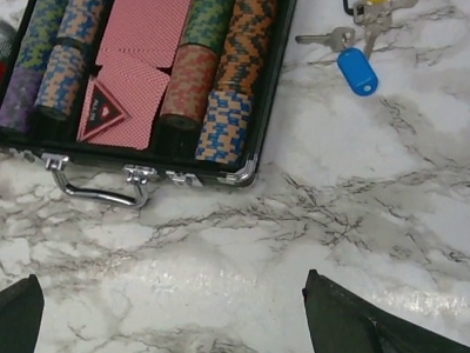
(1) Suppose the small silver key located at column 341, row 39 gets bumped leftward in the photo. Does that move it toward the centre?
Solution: yes
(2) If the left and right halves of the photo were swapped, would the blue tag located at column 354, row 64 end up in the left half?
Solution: yes
